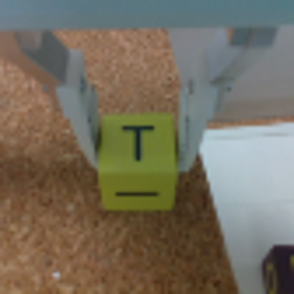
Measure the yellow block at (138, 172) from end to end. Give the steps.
Real size ≈ 4.3 cm
Edges: (138, 117), (138, 208)
Size in the image = 208 − 117 = 91 px
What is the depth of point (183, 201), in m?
0.186
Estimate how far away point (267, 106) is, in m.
0.483
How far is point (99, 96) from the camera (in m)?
0.230
